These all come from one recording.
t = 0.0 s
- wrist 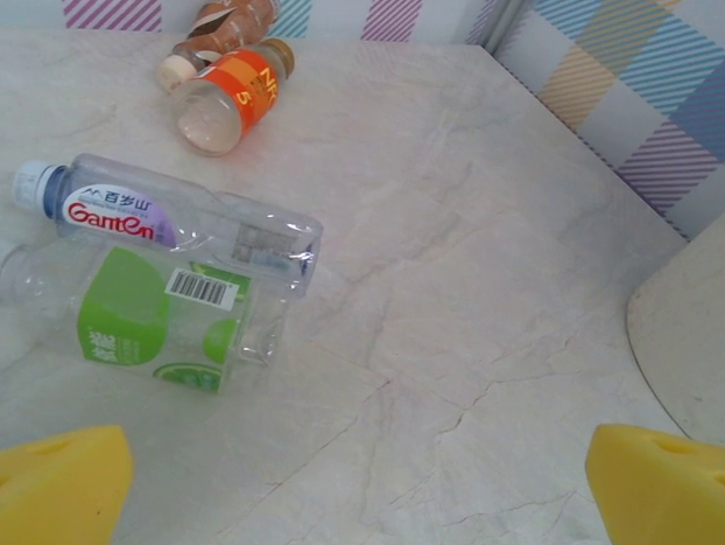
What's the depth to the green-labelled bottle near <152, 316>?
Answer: 21.8 cm
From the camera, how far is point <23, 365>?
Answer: 23.6 cm
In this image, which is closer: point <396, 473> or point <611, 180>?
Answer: point <396, 473>
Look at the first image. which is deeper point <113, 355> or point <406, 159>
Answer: point <406, 159>
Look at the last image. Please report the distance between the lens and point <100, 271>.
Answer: 22.2 cm
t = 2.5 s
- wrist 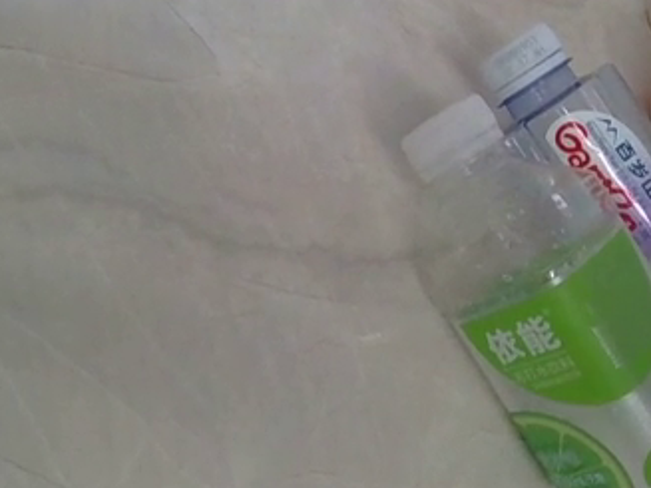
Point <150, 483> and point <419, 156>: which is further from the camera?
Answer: point <419, 156>
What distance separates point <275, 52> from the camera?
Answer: 28.3 cm
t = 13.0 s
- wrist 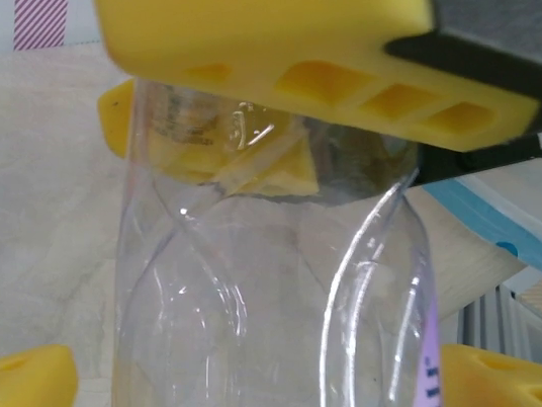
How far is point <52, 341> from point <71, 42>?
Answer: 52.6 cm
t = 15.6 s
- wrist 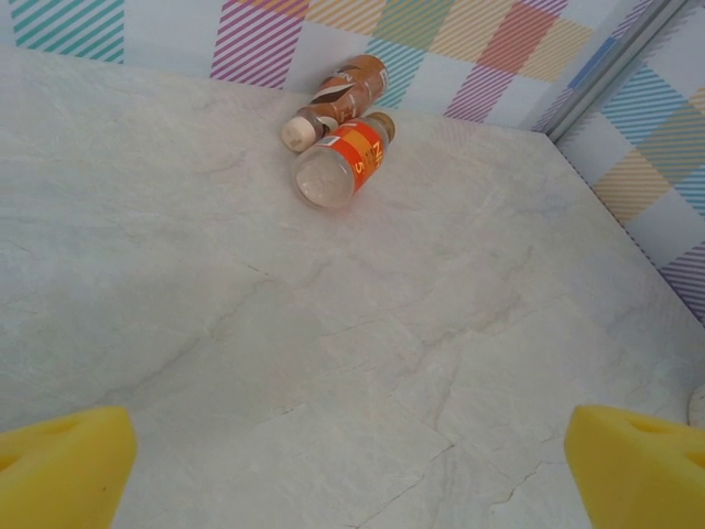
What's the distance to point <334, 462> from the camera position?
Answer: 27.6 cm
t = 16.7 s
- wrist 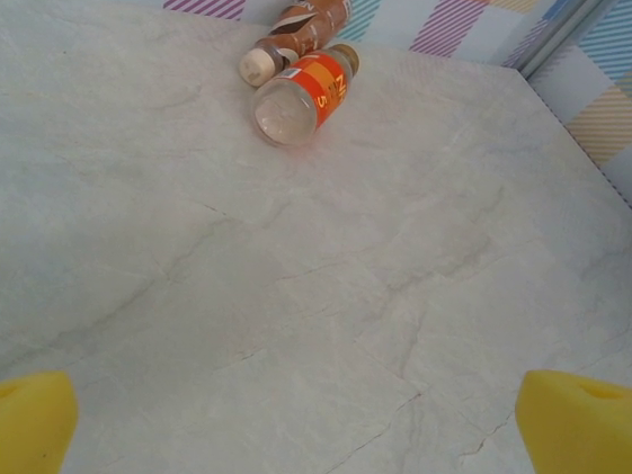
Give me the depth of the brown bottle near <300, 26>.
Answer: 43.4 cm
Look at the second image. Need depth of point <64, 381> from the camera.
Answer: 20.1 cm
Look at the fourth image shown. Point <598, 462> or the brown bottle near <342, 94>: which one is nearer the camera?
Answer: point <598, 462>
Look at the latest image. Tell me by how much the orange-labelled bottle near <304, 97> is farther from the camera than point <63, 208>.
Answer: 7.4 cm
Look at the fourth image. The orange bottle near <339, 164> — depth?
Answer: 36.9 cm
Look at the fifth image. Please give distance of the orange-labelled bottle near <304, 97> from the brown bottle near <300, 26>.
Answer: 12.9 cm
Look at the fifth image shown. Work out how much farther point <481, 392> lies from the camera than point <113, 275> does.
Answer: 7.1 cm
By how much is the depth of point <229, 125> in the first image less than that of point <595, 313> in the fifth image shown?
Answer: 10.3 cm
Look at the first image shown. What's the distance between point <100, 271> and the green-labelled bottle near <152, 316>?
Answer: 3.5 cm
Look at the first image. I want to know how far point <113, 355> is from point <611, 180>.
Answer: 60.5 cm
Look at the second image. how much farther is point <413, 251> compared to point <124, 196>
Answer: 5.8 cm
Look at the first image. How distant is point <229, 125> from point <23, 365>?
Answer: 21.3 cm
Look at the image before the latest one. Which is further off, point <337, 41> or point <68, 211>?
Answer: point <337, 41>
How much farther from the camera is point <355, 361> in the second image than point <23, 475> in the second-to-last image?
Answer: 19.3 cm
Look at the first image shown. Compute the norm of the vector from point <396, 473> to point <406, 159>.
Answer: 31.0 cm
